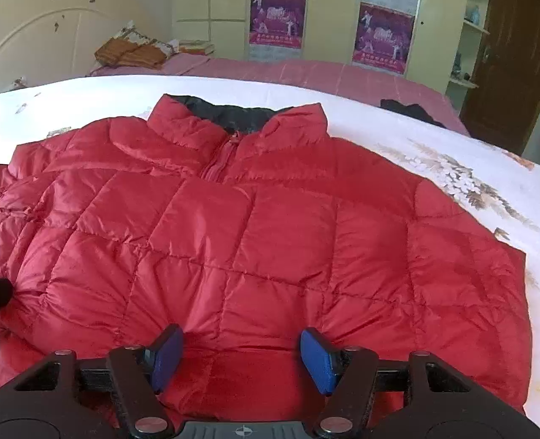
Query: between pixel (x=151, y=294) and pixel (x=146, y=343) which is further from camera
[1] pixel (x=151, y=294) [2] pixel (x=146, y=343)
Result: [1]
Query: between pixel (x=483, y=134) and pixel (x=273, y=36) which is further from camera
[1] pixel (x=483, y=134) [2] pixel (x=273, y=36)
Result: [1]
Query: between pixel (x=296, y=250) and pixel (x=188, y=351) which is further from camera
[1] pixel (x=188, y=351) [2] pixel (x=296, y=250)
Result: [2]
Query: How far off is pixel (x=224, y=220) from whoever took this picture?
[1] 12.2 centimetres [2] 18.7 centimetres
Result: [2]
